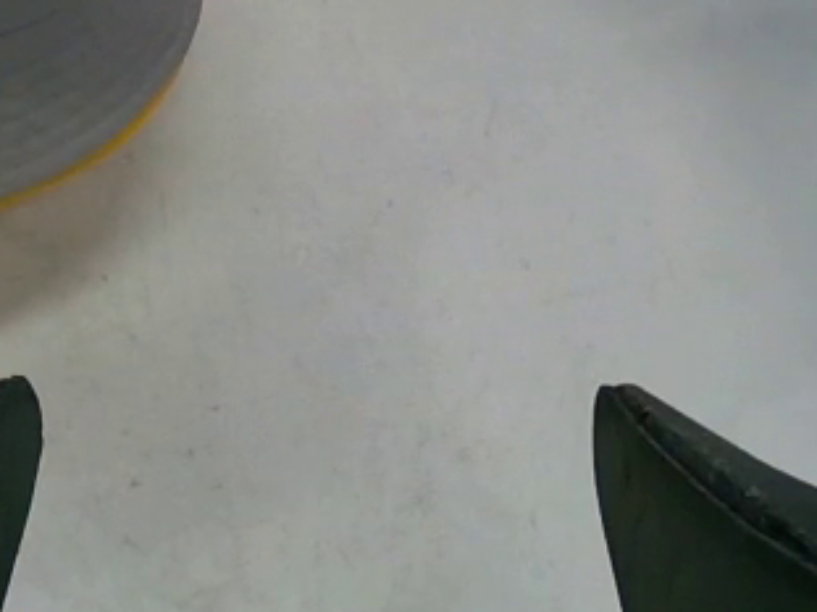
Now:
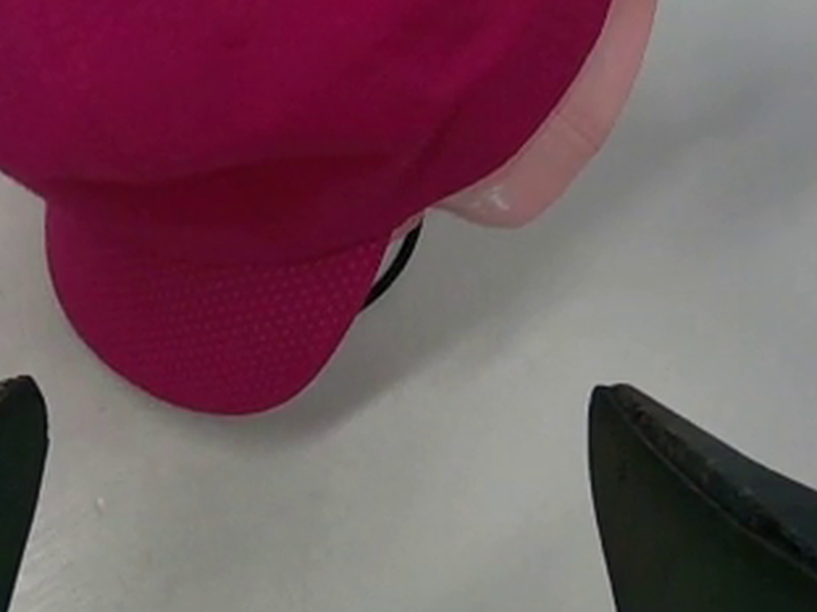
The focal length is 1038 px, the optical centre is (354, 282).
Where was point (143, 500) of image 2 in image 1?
[468, 314]
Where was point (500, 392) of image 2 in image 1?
[720, 313]
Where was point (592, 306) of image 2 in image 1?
[786, 270]
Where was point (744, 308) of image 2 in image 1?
out of view
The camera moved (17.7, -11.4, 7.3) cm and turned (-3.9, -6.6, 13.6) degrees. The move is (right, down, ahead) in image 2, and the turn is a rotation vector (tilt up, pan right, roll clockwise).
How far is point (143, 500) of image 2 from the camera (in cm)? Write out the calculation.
Same point in image 1: (468, 314)
Lens distortion: small
With the camera's turn undone = (468, 314) rotated by (3.9, 6.6, -13.6) degrees = (586, 201)
Disparity in x = 586 − 143 = 443 px
Pixels from centre = 586 − 354 = 232 px
Depth = (focal length × move right − pixels from centre × move ahead) / disparity = (1038 × 17.7 − 232 × 7.3) / 443 = (18372.6 − 1693.6) / 443 = 16679 / 443 = 37.7 cm
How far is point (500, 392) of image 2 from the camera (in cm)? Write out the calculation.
Same point in image 1: (720, 313)
Lens distortion: small
With the camera's turn undone = (720, 313) rotated by (3.9, 6.6, -13.6) degrees = (849, 136)
Disparity in x = 849 − 500 = 349 px
Pixels from centre = 849 − 354 = 495 px
Depth = (focal length × move right − pixels from centre × move ahead) / disparity = (1038 × 17.7 − 495 × 7.3) / 349 = (18372.6 − 3613.5) / 349 = 14759.1 / 349 = 42.3 cm
